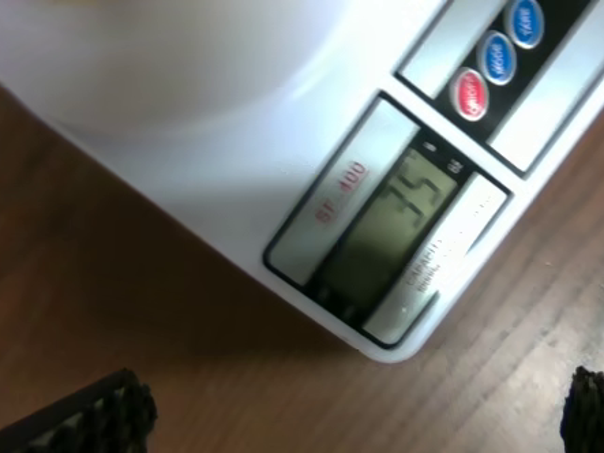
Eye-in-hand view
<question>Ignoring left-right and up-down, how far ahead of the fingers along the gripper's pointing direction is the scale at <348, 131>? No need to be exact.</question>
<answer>Approx. 7 centimetres.</answer>
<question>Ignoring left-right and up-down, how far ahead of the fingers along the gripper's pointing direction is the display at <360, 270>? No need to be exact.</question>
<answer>Approx. 6 centimetres.</answer>
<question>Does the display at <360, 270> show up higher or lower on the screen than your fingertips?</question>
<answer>Higher.</answer>
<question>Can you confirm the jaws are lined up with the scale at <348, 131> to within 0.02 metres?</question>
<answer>No.</answer>
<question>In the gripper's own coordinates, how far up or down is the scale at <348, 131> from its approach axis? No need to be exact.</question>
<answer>Up by 4 centimetres.</answer>
